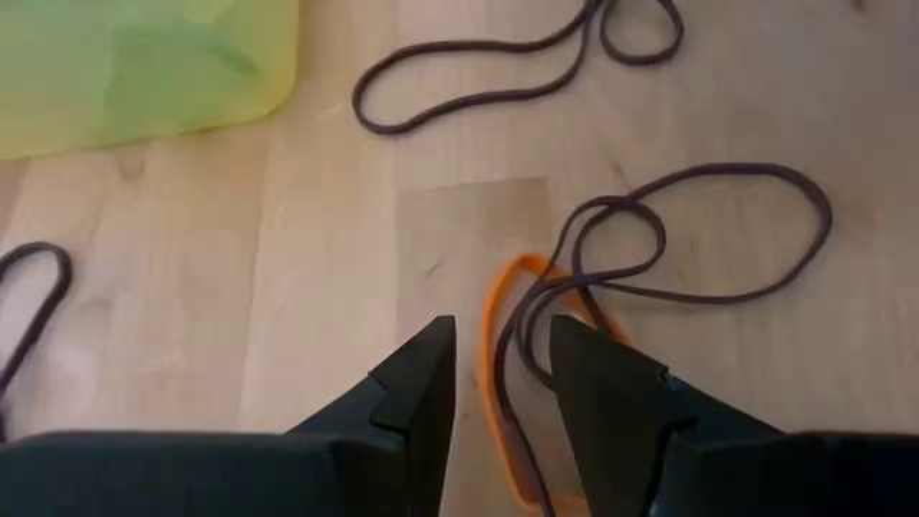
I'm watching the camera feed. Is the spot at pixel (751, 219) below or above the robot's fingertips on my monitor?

above

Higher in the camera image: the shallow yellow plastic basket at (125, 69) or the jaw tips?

the shallow yellow plastic basket at (125, 69)

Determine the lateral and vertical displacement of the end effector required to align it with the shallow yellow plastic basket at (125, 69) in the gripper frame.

left 11.0 cm, up 6.3 cm

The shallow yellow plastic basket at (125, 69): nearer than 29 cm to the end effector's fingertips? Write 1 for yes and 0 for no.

1

